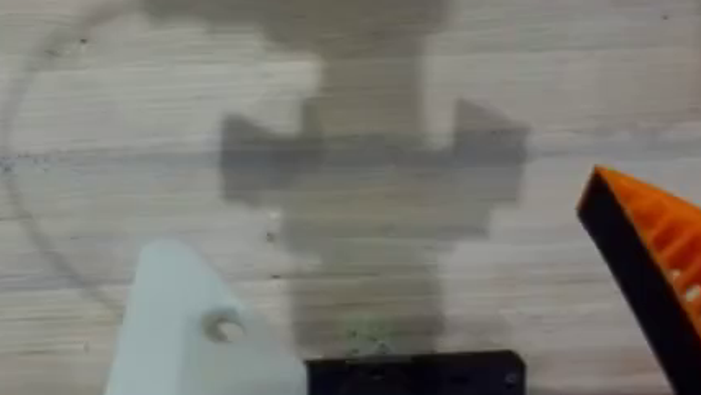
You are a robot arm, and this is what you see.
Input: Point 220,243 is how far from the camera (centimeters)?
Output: 37.2 cm.
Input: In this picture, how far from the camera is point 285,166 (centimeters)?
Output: 37.0 cm.
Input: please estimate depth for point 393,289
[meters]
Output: 0.389 m.
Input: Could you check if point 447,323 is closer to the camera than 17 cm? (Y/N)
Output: N.
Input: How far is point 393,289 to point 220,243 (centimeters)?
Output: 11.5 cm.
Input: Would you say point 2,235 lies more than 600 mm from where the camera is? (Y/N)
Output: N.
